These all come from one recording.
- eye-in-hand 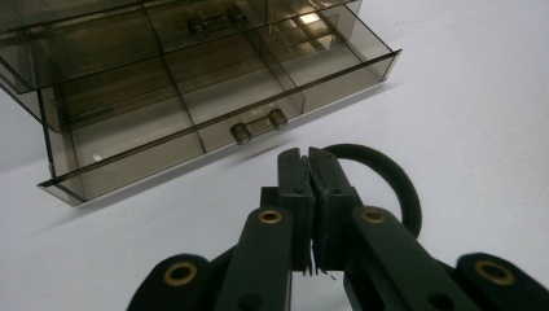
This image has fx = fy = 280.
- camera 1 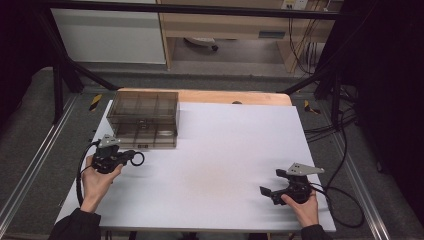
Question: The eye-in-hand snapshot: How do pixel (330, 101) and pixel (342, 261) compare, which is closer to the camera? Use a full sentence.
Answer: Out of pixel (330, 101) and pixel (342, 261), closest to the camera is pixel (342, 261).

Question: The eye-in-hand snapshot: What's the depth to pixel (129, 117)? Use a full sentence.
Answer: As far as I can tell, pixel (129, 117) is 0.194 m from the camera.

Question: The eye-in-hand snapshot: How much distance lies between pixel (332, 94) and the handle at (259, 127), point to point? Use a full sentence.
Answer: Pixel (332, 94) and the handle at (259, 127) are 0.061 m apart.

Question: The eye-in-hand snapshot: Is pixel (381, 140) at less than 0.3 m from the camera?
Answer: yes

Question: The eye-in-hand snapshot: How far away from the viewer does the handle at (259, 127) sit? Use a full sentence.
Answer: As far as I can tell, the handle at (259, 127) is 0.173 m from the camera.

